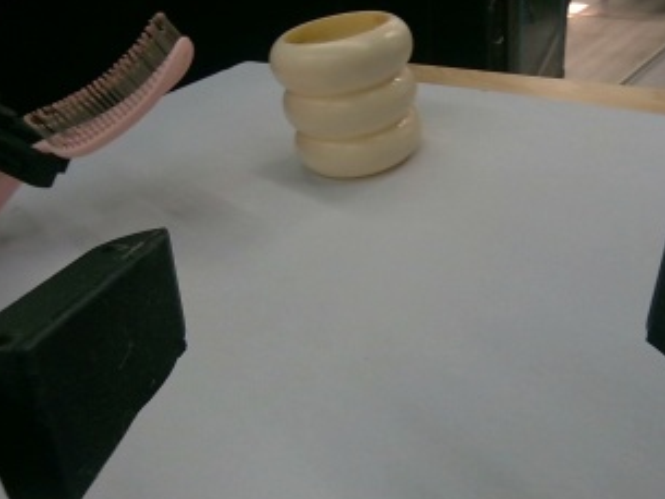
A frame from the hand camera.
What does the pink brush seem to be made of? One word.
Plastic

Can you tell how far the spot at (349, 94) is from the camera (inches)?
12.7 in

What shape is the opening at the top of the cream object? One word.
Round

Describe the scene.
A cream, glossy object with three stacked ring-like bulges stands near the back of a pale tabletop. A pink brush with bristles is at the upper left, held by something black. Dark gripper fingers show at the left and right edges, and the background is mostly dark.

